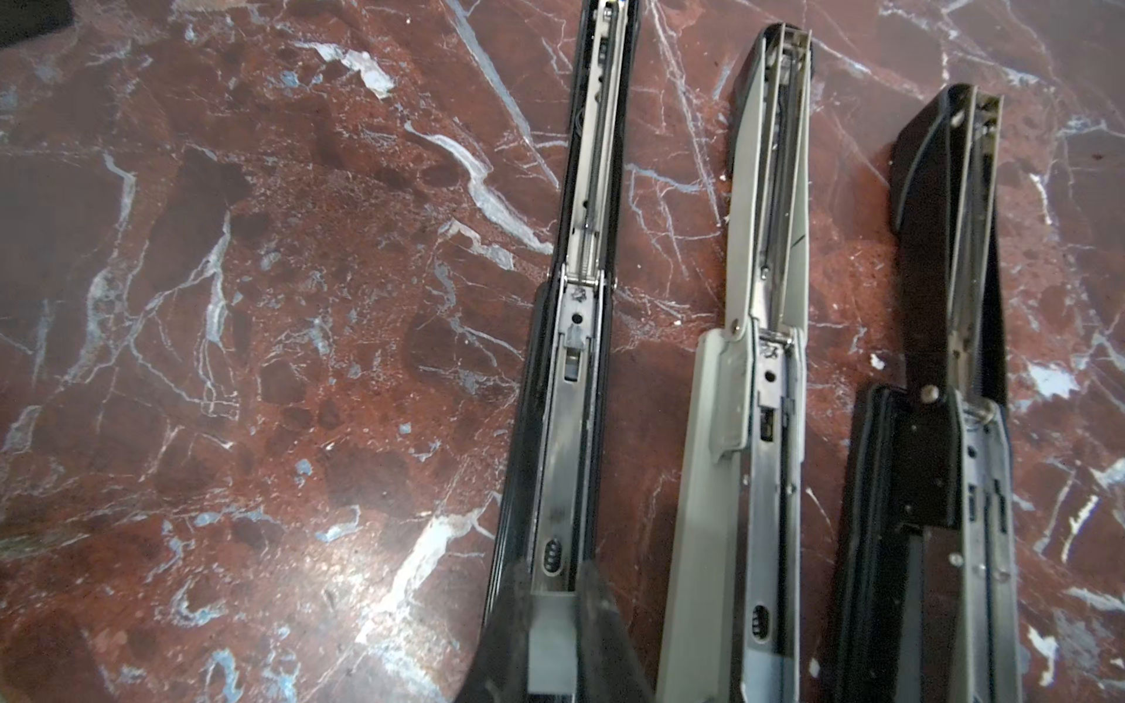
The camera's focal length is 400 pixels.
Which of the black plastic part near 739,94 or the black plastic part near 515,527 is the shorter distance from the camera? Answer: The black plastic part near 515,527 is nearer.
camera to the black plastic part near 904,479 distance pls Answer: I'd estimate 14.1 cm.
